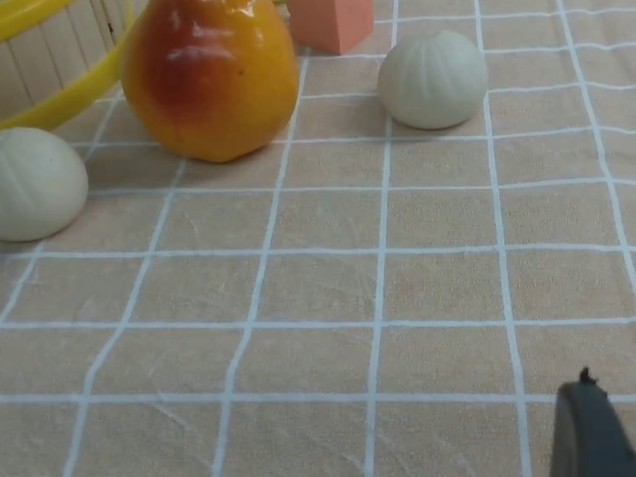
What distance separates the cream bun at pixel (433, 78) from the spot at pixel (86, 231)?
approximately 16.5 cm
From this vantage point, how far off is the cream bun at pixel (433, 78)?
approximately 34.4 cm
Say how far the spot at pixel (90, 241) is from the spot at pixel (358, 68).
approximately 16.9 cm
Range to the spot at pixel (358, 68)?
approximately 41.5 cm
From the camera, how far is the spot at pixel (90, 241)?
approximately 33.4 cm
Going by depth from the camera, is the spot at pixel (500, 348) the nearer one relative to the spot at pixel (413, 229)?
yes
How much distance separates the camera from the spot at pixel (154, 15)?
approximately 33.0 cm
At what distance from the camera does the spot at pixel (86, 231) appear?
approximately 34.0 cm
